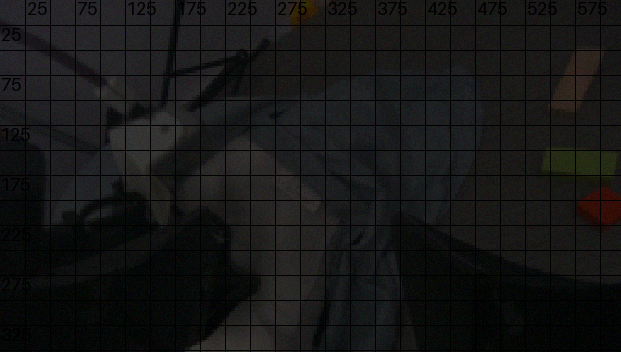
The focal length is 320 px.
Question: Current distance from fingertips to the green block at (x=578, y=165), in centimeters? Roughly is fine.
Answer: 28 cm in a straight line.

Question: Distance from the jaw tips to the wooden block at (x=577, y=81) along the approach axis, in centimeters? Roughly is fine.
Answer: The wooden block at (x=577, y=81): 20 cm.

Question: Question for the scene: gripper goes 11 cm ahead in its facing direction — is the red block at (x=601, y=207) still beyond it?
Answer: No.

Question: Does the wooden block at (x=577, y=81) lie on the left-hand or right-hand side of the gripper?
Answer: My answer: right.

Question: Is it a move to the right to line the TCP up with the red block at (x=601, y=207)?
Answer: Yes.

